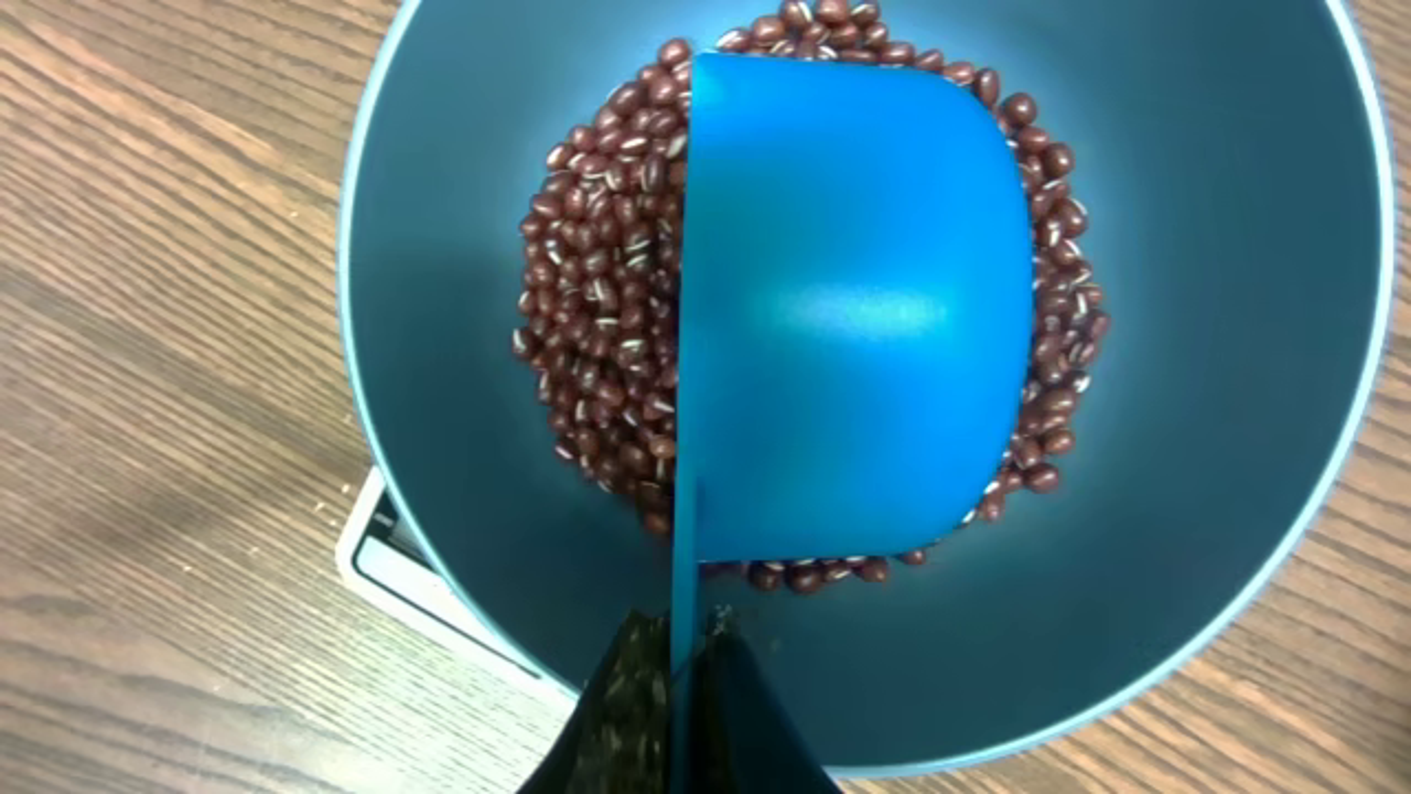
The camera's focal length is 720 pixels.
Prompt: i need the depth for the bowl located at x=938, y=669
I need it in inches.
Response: 5.4 inches

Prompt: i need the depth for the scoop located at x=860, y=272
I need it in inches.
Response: 3.8 inches

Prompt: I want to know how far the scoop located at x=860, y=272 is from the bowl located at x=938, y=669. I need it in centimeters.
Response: 8.5 centimeters

